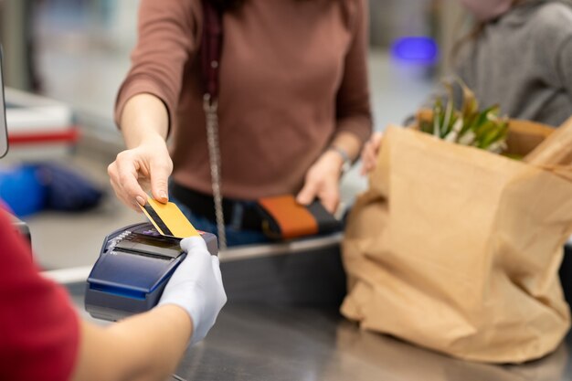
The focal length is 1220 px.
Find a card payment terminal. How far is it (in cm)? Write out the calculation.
Position in the image: (133, 270)
Endpoints: (86, 308), (204, 232)
Apparent size = sqrt((204 - 86)^2 + (308 - 232)^2) = 140 px
Physical size ≈ 15.9 cm
Distance = focal length * physical size / apparent size = 1220 * 15.9 / 140 = 138.6 cm
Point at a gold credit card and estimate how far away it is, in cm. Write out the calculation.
Position in the image: (168, 219)
Endpoints: (140, 206), (197, 235)
Apparent size = sqrt((197 - 140)^2 + (235 - 206)^2) = 64 px
Physical size ≈ 7.8 cm
Distance = focal length * physical size / apparent size = 1220 * 7.8 / 64 = 148.7 cm
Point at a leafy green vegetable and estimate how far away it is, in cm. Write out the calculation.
Position in the image: (467, 121)
Endpoints: (433, 107), (505, 137)
Apparent size = sqrt((505 - 433)^2 + (137 - 107)^2) = 78 px
Physical size ≈ 12.5 cm
Distance = focal length * physical size / apparent size = 1220 * 12.5 / 78 = 195.5 cm
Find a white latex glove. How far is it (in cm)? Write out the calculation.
Position in the image: (196, 287)
Endpoints: (194, 237), (199, 341)
Apparent size = sqrt((199 - 194)^2 + (341 - 237)^2) = 104 px
Physical size ≈ 11.4 cm
Distance = focal length * physical size / apparent size = 1220 * 11.4 / 104 = 133.7 cm
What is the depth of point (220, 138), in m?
2.066
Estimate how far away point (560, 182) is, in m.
1.795
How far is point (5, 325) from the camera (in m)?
1.103
